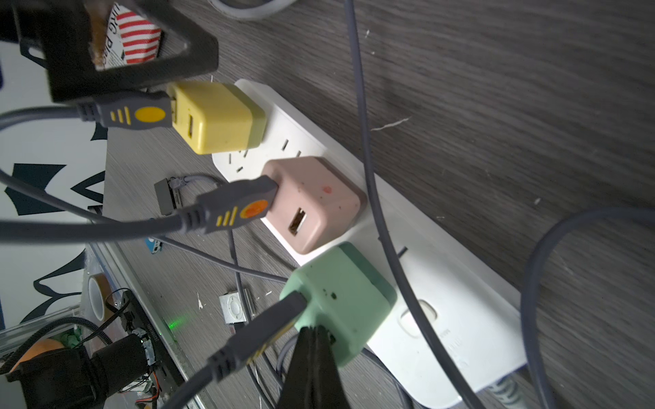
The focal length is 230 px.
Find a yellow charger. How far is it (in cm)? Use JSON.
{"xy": [219, 120], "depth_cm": 12.6}
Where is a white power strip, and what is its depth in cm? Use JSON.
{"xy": [469, 300], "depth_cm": 10.5}
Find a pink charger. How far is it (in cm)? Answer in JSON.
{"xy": [319, 202], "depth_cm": 9.2}
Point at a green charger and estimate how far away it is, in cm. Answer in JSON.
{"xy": [349, 294], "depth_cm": 10.2}
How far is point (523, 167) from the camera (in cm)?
11.2
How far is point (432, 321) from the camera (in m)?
0.12
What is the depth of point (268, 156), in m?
0.16
